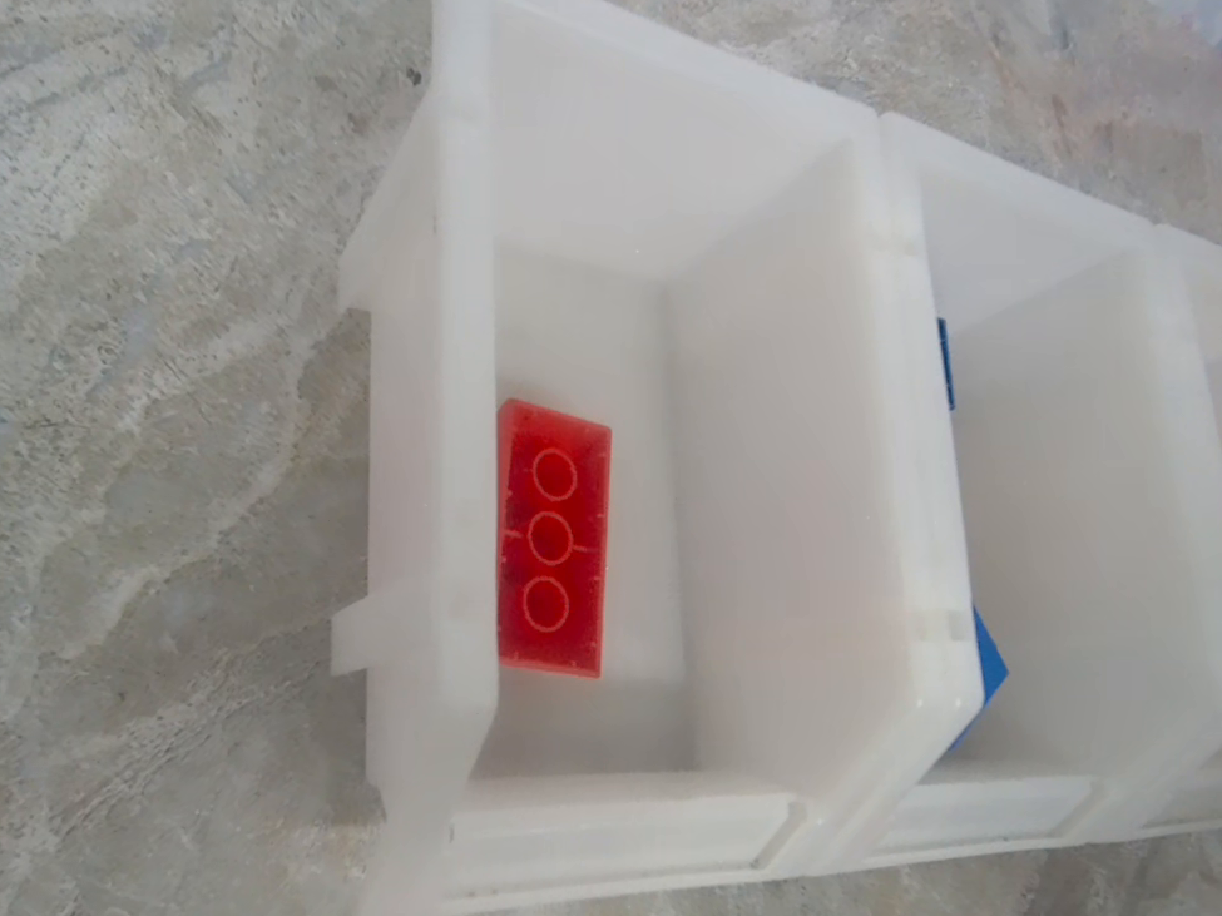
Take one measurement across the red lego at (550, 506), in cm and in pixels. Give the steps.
True size ≈ 6.3 cm
Opposite edges: (544, 669), (555, 412)
Size in the image = sqrt((555 - 544)^2 + (669 - 412)^2) = 257 px
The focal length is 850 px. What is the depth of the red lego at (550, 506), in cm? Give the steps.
Distance from the camera = focal length * true size / size in the image = 850 * 6.3 / 257 = 20.8 cm
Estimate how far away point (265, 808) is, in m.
0.199
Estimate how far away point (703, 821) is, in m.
0.199
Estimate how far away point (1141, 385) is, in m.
0.256
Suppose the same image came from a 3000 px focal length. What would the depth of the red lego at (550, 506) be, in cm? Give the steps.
Distance from the camera = focal length * true size / size in the image = 3000 * 6.3 / 257 = 73.5 cm
